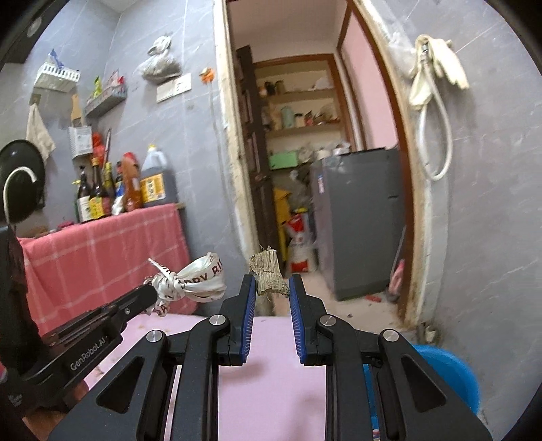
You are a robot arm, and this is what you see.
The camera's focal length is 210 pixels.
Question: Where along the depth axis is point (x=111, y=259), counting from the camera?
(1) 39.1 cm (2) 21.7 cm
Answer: (1)

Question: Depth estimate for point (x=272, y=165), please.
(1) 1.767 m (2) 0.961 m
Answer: (1)

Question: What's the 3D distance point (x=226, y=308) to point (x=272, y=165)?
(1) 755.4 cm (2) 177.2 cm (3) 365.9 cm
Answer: (2)

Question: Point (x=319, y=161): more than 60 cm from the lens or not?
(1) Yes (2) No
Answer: (1)

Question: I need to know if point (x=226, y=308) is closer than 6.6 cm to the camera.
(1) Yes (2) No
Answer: (2)

